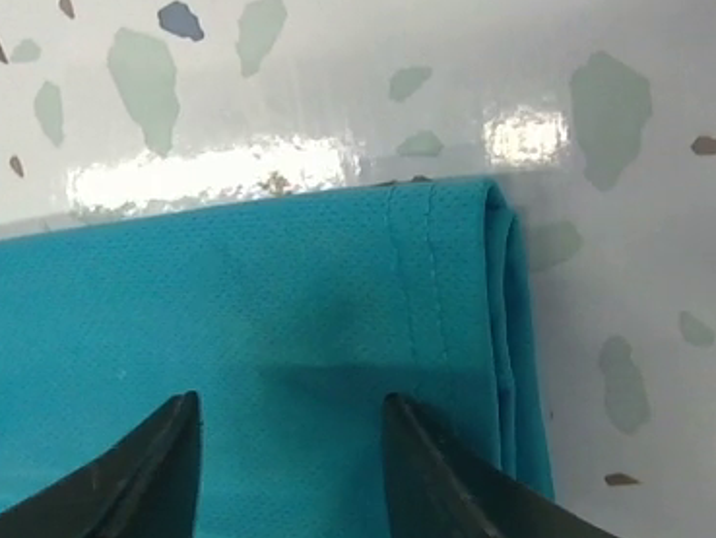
camera-to-spot at pixel 237,156 distance (millimeters) = 156
lens-to-spot at pixel 526,478 distance (millimeters) = 143
camera range to the spot at pixel 237,169 (millimeters) = 157
the spot at pixel 288,480 z-depth (millimeters) = 159
depth reading for the spot at pixel 350,430 (millimeters) = 154
